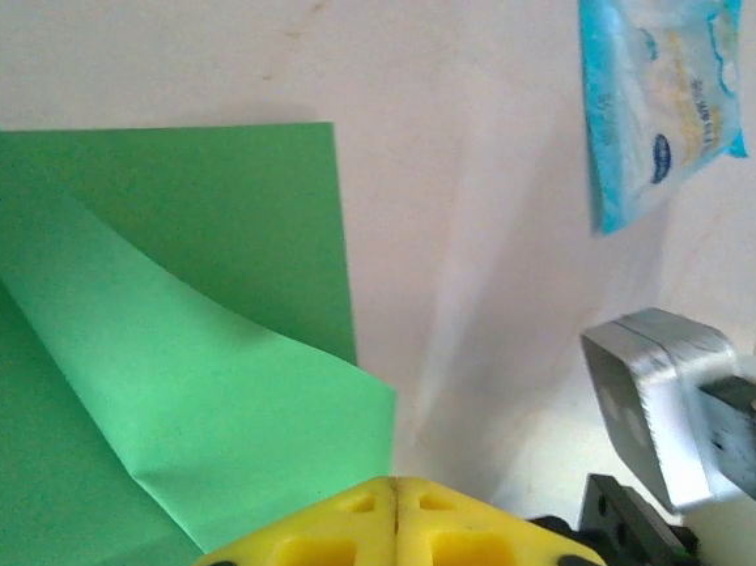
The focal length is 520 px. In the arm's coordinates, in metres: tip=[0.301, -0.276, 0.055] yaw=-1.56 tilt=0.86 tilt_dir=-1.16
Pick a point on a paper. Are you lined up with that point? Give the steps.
Paper: pixel (238, 424)
Where the gripper would land, going straight down: (281, 449)
Offset right in the image ≈ -0.011 m
Offset up in the image ≈ 0.009 m
Image right, in the arm's axes = (cos(yaw), sin(yaw)) = (cos(-1.56), sin(-1.56)) = (0.011, -1.000)
Image up, in the arm's axes = (-sin(yaw), cos(yaw)) = (1.000, 0.011)
Move = offset right × image right + offset up × image up = -0.011 × (0.011, -1.000) + 0.009 × (1.000, 0.011) = (0.009, 0.011) m
Goal = tip + move = (0.301, -0.276) + (0.009, 0.011) = (0.310, -0.265) m
Length of the move = √(0.009² + 0.011²) = 0.014 m
Lined up (within 0.02 m)? 0.014 < 0.02, so yes
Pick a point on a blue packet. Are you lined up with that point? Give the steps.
Blue packet: pixel (659, 58)
Where the gripper would land, going straight down: (281, 449)
Offset right in the image ≈ 0.200 m
Offset up in the image ≈ 0.126 m
Image right, in the arm's axes = (cos(yaw), sin(yaw)) = (cos(-1.56), sin(-1.56)) = (0.011, -1.000)
Image up, in the arm's axes = (-sin(yaw), cos(yaw)) = (1.000, 0.011)
Move = offset right × image right + offset up × image up = 0.200 × (0.011, -1.000) + 0.126 × (1.000, 0.011) = (0.128, -0.199) m
Goal = tip + move = (0.301, -0.276) + (0.128, -0.199) = (0.429, -0.475) m
Length of the move = √(0.128² + (-0.199)²) = 0.237 m
Lined up (within 0.02 m)? 0.237 ≥ 0.02, so no
